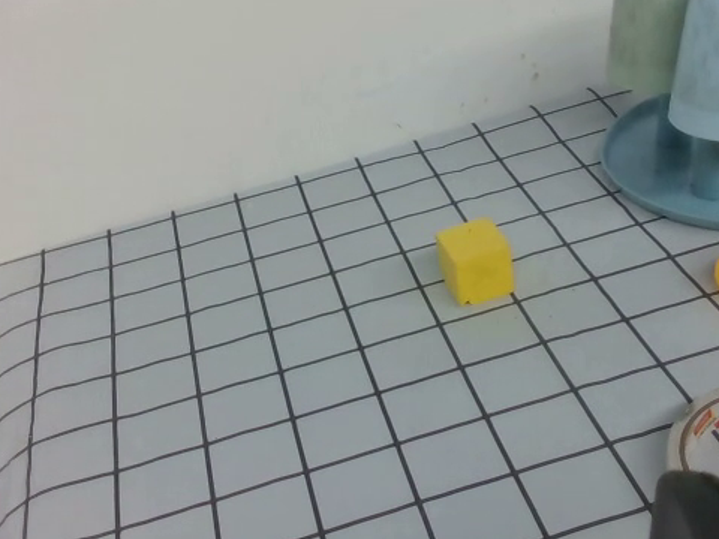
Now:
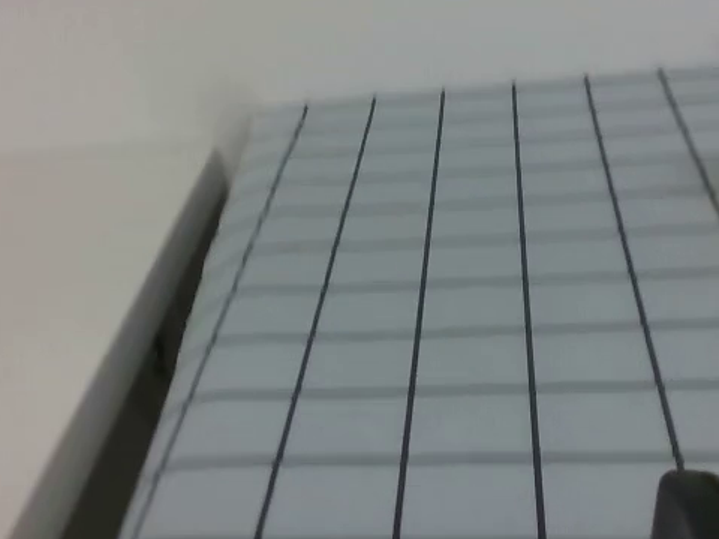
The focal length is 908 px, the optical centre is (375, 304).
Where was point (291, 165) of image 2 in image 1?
[45, 328]
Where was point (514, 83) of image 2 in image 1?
[235, 192]
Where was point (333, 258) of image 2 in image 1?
[115, 430]
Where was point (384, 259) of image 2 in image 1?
[163, 421]
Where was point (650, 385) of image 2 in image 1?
[411, 500]
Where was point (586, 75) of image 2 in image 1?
[296, 173]
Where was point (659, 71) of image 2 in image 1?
[356, 159]
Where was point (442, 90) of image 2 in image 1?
[172, 211]
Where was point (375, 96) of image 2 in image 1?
[109, 227]
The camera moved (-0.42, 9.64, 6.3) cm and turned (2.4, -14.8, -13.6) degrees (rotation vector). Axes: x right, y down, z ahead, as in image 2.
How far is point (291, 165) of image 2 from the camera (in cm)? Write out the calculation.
In image 1: (45, 328)
Lens distortion: small
With the camera's turn undone = (45, 328) rotated by (-2.4, 14.8, 13.6) degrees = (290, 316)
Parallax in y = 316 - 165 = 151 px
Pixels from centre = 316 - 304 = 12 px
Depth = (focal length · move down - pixels from centre · move ahead) / parallax = (908 · 9.64 - 12 · 6.3) / 151 = (8753.12 - 75.6) / 151 = 8677.52 / 151 = 57.5 cm
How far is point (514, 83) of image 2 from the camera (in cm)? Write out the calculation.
In image 1: (235, 192)
Lens distortion: small
With the camera's turn undone = (235, 192) rotated by (-2.4, 14.8, 13.6) degrees = (495, 229)
Parallax in y = 229 - 83 = 146 px
Pixels from centre = 229 - 304 = -75 px
Depth = (focal length · move down - pixels from centre · move ahead) / parallax = (908 · 9.64 - (-75) · 6.3) / 146 = (8753.12 - (-472.5)) / 146 = 9225.62 / 146 = 63.2 cm
